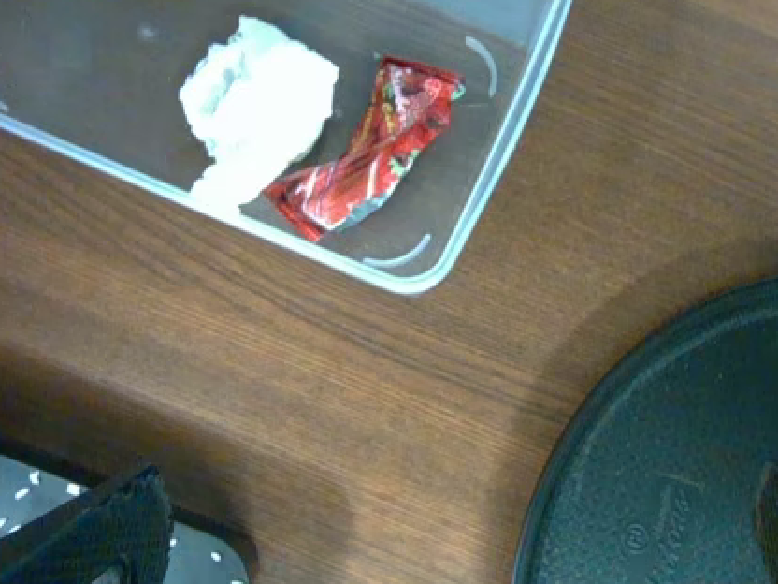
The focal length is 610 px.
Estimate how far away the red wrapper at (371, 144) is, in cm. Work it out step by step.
True size ≈ 11.1 cm
Edges: (296, 227), (440, 70)
Size in pixels = √((440 − 296)² + (227 − 70)²) = 213 px
Distance from the camera = focal length × true size ÷ size in pixels = 610 × 11.1 ÷ 213 = 31.8 cm
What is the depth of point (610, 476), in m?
0.310
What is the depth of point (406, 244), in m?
0.330
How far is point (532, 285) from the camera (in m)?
0.331
